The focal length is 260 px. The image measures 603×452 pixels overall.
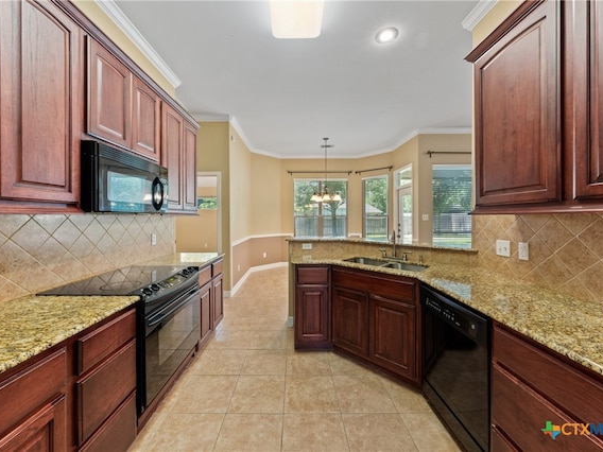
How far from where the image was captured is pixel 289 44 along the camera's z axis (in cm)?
251

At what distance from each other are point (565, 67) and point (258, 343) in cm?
305

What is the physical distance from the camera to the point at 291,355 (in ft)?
8.41

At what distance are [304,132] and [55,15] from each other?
4.19 m

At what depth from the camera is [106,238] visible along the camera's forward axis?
2.11 meters

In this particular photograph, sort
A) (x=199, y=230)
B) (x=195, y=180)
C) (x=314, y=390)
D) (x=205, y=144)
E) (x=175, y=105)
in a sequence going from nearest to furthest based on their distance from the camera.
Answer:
(x=314, y=390) < (x=175, y=105) < (x=195, y=180) < (x=205, y=144) < (x=199, y=230)

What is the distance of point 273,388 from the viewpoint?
208 centimetres

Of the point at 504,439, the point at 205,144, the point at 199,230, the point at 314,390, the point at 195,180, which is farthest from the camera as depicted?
the point at 199,230

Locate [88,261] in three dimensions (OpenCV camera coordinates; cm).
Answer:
(-162, 27, 190)

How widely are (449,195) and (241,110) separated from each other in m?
4.32

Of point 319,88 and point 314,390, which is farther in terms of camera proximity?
point 319,88

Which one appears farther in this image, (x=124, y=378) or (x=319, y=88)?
(x=319, y=88)

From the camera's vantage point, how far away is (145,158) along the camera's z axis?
6.82ft

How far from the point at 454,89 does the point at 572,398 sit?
382cm

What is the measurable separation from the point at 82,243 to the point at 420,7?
3.23 meters

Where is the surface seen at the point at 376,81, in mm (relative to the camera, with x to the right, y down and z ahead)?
(930, -1826, 3296)

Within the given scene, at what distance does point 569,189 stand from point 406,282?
1.11m

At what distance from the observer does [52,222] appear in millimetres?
1629

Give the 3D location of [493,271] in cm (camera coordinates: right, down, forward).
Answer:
(146, 35, 204)

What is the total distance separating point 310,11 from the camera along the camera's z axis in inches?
63.7

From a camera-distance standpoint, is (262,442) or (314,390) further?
(314,390)

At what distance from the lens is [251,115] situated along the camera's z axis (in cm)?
429

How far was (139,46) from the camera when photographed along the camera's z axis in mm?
2491
